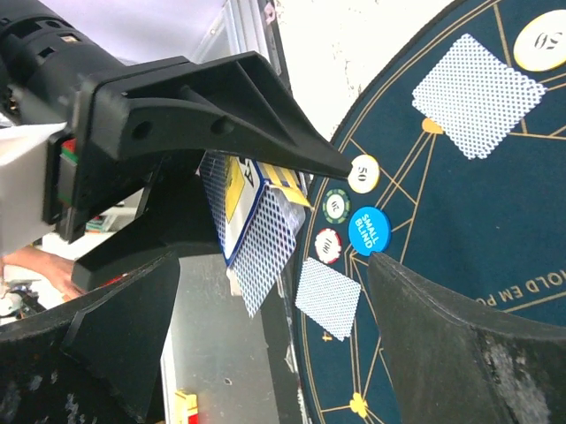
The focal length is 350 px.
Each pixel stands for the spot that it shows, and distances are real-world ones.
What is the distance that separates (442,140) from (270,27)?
34.6cm

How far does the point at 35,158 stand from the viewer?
0.394ft

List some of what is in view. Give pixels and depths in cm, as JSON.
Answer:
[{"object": "box", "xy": [252, 212], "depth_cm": 16.1}]

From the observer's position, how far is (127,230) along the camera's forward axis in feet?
0.589

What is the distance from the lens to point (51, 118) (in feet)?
0.480

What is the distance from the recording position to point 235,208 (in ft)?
0.583

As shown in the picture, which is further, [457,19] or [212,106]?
[457,19]

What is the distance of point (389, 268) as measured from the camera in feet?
0.388

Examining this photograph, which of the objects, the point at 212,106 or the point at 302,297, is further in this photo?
the point at 302,297

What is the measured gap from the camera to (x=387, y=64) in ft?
1.138

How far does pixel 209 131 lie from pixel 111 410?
0.096 meters

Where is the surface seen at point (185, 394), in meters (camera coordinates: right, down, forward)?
(-0.204, 0.366, 0.698)

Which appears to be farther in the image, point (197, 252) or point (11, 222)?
point (197, 252)

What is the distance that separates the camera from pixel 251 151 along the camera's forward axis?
151 millimetres

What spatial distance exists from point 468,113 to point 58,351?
31.1 cm

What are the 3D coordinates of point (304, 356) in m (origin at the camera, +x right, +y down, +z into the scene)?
(0.024, 0.179, 0.434)

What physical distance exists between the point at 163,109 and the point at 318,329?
14.15 inches

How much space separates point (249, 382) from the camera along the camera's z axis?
0.533 meters
